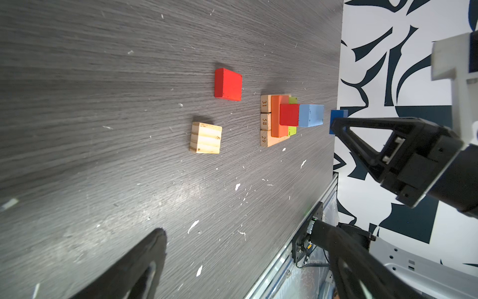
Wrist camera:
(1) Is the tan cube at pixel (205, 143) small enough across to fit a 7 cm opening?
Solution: Yes.
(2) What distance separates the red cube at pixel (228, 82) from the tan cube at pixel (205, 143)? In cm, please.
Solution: 6.9
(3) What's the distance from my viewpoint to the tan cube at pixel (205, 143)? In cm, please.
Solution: 17.4
